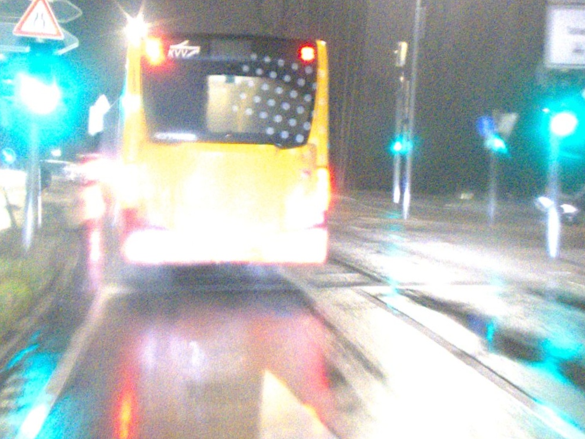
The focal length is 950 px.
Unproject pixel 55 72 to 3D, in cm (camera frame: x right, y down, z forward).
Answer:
(-401, -237, 1590)

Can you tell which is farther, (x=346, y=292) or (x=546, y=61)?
(x=546, y=61)

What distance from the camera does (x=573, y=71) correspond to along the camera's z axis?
17644 mm

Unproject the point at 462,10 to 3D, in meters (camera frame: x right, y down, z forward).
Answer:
(3.19, -3.75, 17.89)

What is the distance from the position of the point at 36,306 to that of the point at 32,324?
0.92m

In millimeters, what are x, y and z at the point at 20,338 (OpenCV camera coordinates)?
(-2331, 976, 8129)

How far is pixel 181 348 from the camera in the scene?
1098 cm

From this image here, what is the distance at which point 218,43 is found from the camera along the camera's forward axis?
10942 mm

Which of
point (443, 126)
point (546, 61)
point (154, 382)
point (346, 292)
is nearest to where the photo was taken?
point (154, 382)

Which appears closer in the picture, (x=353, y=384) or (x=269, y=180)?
(x=353, y=384)

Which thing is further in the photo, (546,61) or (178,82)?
(546,61)

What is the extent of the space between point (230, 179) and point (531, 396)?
17.2 ft

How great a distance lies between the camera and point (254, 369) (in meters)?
11.1

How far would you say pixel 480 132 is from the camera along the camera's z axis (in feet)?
101

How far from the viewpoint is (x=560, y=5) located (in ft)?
57.7

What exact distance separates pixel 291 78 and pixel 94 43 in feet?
20.1

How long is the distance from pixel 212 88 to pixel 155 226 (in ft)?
5.44

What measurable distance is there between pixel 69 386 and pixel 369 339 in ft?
9.31

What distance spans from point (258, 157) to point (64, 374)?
4.51 meters

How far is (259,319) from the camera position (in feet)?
35.9

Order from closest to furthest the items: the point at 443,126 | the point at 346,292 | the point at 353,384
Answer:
1. the point at 353,384
2. the point at 346,292
3. the point at 443,126

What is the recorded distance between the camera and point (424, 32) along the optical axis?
2904cm

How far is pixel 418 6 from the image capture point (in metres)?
29.1
